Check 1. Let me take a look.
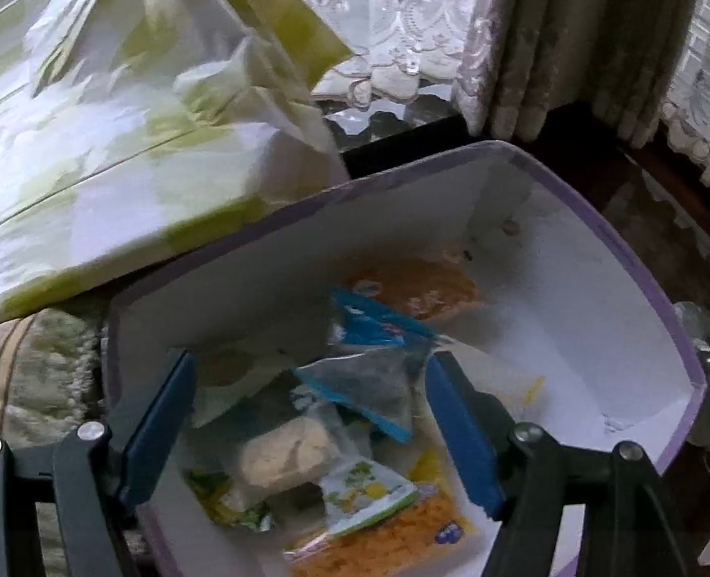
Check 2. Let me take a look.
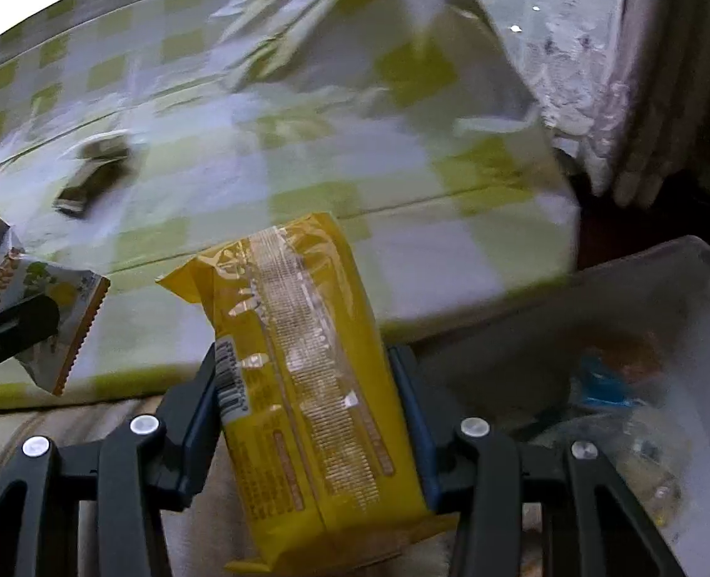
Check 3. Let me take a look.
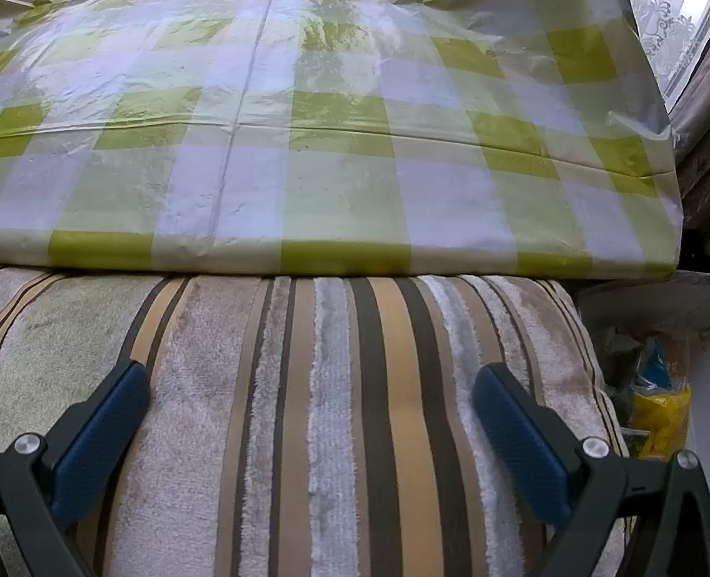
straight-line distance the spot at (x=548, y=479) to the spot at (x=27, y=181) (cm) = 26
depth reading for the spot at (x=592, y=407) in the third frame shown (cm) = 12
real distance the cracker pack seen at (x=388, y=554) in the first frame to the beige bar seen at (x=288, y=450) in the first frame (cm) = 9
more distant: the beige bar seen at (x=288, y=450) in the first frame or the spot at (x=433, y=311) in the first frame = spot at (x=433, y=311) in the first frame
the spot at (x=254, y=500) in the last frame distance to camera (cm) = 8
